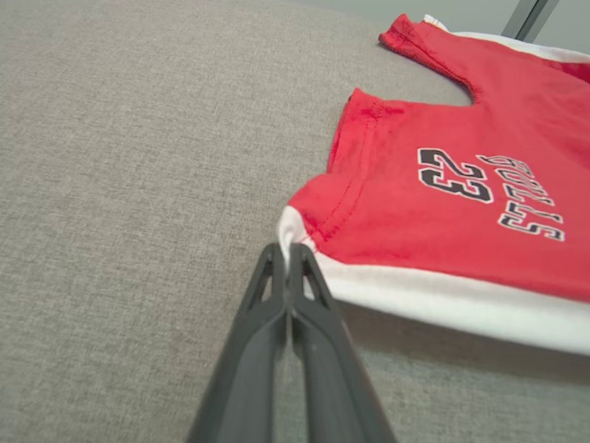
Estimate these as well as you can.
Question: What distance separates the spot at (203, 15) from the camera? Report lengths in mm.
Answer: It's 289 millimetres away.

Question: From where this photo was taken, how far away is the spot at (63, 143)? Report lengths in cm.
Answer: Estimated at 17 centimetres.

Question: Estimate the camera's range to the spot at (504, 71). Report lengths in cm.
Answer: 26 centimetres, roughly.

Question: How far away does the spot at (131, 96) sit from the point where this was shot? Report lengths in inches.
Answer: The depth is 8 inches.

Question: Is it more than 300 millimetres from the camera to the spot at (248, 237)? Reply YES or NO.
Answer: NO

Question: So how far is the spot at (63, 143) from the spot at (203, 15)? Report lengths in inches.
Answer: I get 7 inches.

